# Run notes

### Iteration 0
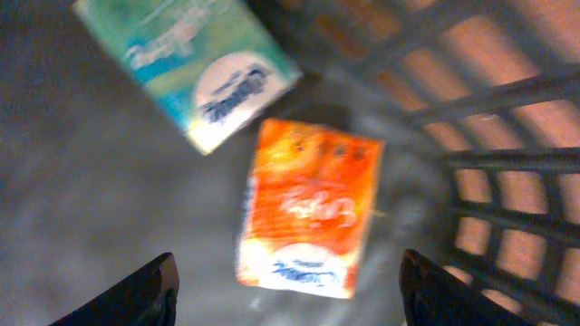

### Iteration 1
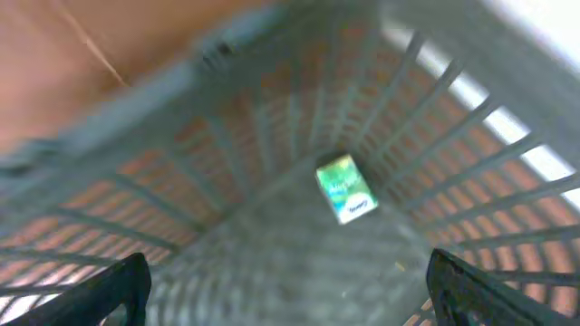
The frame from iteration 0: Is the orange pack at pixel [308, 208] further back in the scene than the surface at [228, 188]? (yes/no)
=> no
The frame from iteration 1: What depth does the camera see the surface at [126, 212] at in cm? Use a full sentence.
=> Looking through the camera, the surface at [126, 212] is about 22.5 cm away.
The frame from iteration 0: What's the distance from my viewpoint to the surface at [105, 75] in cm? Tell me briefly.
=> The scene depth at the surface at [105, 75] is 13.2 cm.
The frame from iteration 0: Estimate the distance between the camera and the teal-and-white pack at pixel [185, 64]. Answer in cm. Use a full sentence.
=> The teal-and-white pack at pixel [185, 64] is at a depth of 11.1 cm.
